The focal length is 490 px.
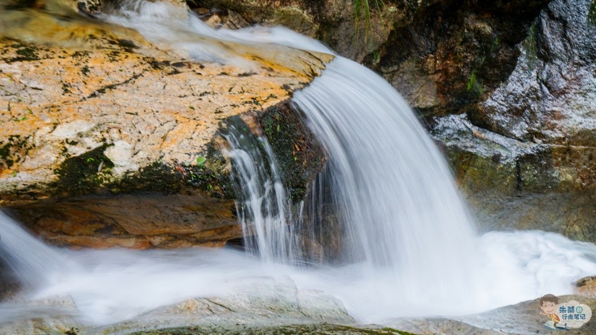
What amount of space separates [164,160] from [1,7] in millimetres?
2107

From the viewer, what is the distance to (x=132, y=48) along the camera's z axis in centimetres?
367

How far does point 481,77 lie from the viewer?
5324mm

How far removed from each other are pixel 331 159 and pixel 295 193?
1.78 ft

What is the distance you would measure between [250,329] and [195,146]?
46.3 inches

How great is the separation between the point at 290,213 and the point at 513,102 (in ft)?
10.8

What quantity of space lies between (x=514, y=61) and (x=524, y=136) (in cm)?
86

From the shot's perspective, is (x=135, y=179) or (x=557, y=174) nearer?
(x=135, y=179)

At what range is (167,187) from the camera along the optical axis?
2.91 metres

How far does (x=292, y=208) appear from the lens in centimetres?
332

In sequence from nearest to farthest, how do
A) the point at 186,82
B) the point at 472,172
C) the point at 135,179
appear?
the point at 135,179
the point at 186,82
the point at 472,172

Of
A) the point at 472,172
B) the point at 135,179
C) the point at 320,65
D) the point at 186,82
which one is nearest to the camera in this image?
the point at 135,179

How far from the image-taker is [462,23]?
520 cm

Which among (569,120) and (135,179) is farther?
(569,120)

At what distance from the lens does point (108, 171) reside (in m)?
2.85

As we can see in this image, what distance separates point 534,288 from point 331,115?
7.68ft

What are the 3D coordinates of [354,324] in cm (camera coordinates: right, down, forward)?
(30, 85, 262)

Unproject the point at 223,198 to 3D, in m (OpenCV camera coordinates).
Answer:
(-0.46, 0.20, 3.03)

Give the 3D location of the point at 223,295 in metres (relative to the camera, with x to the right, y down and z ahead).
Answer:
(-0.44, 0.75, 2.85)

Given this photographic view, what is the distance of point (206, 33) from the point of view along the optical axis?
4.54 metres

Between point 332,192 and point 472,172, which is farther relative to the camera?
point 472,172

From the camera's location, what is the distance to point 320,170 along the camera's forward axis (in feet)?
11.3

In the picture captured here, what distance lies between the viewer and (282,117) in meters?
3.33
